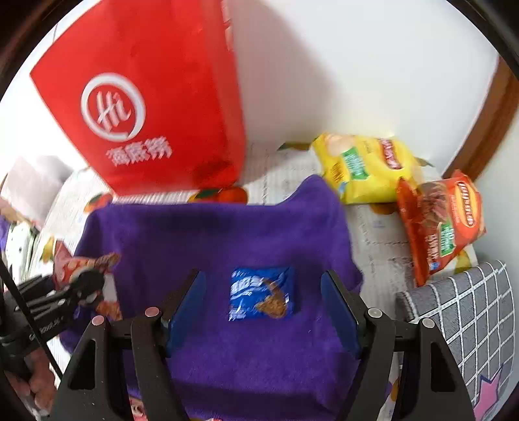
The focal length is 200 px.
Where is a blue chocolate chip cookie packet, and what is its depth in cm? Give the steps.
Position in the image: (260, 293)
Opposite edges: (230, 294), (293, 293)
Size in pixels = √((293 - 230)² + (294 - 293)²) = 63 px
Actual size ≈ 5.8 cm
Depth = focal length × actual size / size in pixels = 200 × 5.8 / 63 = 18.4 cm
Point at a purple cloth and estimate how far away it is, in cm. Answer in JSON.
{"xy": [260, 369], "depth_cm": 14.3}
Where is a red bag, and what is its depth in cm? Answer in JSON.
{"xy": [139, 84], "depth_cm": 11.4}
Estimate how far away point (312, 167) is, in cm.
28.1
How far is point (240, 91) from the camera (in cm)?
23.6
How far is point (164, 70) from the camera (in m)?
0.109
